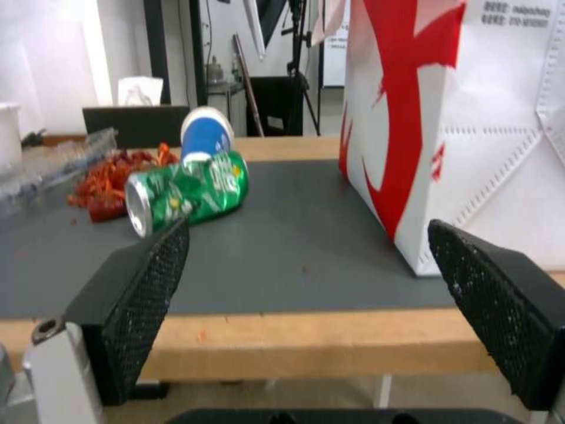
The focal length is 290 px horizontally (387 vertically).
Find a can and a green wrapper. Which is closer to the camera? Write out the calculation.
Can: at (206, 133), depth ≈ 45.5 cm
Green wrapper: at (205, 190), depth ≈ 34.7 cm
Comparison: 34.7 < 45.5
Answer: green wrapper
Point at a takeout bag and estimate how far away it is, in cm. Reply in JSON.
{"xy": [454, 124], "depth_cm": 20.9}
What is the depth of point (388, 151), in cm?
27.8
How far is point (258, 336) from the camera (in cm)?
19.7
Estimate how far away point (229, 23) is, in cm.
255.2
